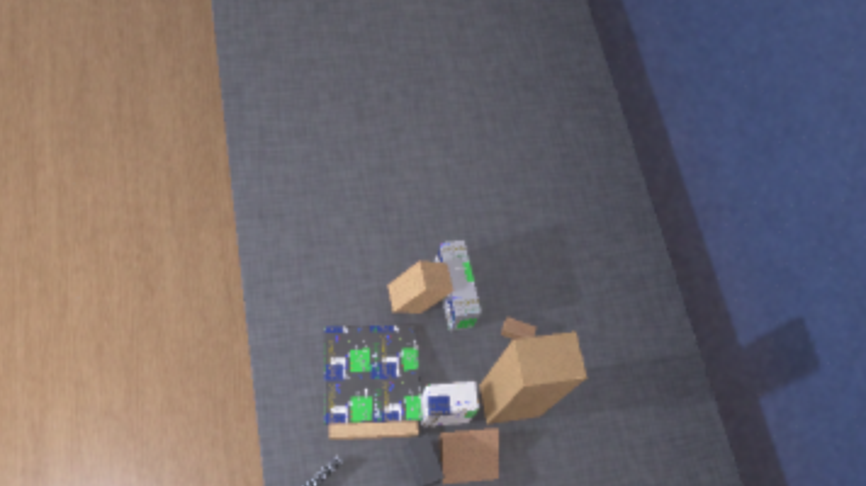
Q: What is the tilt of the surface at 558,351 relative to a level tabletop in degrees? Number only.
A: 0
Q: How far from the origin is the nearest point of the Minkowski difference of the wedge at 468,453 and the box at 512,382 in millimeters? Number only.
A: 13
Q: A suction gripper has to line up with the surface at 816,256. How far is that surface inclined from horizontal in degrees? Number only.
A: 90
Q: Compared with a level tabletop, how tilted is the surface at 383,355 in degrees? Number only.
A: 10
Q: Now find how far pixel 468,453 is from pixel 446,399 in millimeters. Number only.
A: 98
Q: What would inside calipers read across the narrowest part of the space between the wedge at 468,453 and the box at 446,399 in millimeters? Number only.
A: 18
